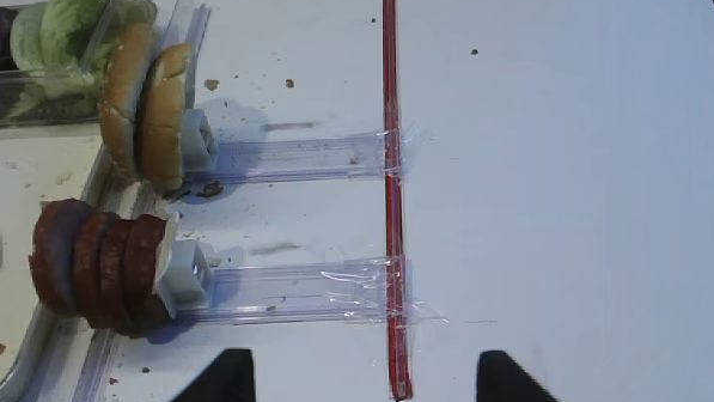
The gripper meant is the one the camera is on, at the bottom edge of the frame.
Distance from the fingertips to the thin red strip @ (391, 178): twenty-eight centimetres.
